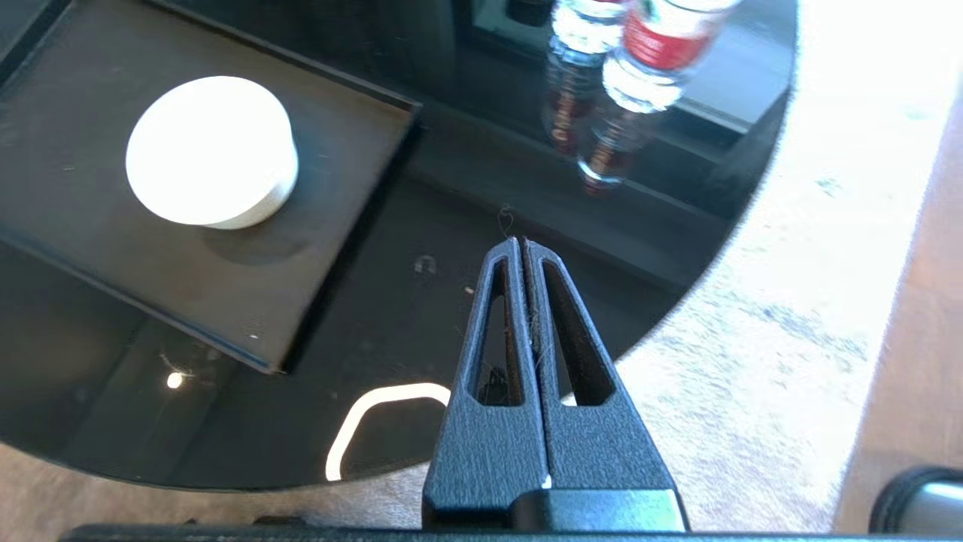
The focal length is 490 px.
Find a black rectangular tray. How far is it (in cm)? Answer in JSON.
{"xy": [229, 283], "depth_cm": 39.1}
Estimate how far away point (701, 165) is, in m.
0.416
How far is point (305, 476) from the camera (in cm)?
36.0
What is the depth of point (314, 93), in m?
0.435
